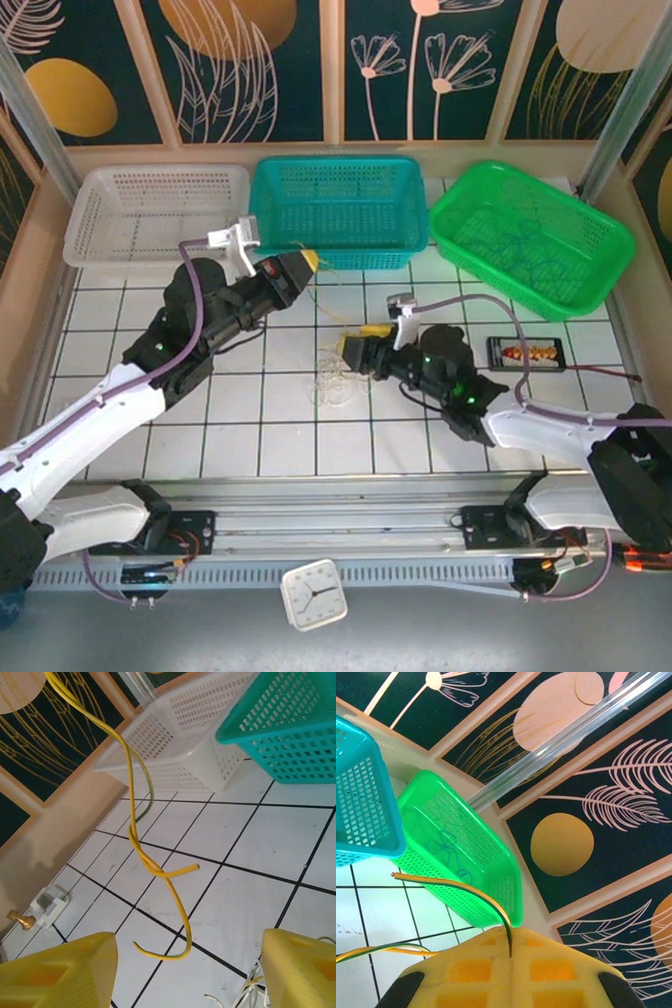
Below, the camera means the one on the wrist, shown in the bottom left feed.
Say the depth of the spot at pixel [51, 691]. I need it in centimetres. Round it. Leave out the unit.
64

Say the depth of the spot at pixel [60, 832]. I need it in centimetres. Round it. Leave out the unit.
69

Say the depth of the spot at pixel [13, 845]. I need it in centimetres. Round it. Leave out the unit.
64

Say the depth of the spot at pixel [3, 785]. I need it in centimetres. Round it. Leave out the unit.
61

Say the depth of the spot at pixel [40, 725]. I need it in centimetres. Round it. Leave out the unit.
64

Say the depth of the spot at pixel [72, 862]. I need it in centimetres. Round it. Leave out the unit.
62

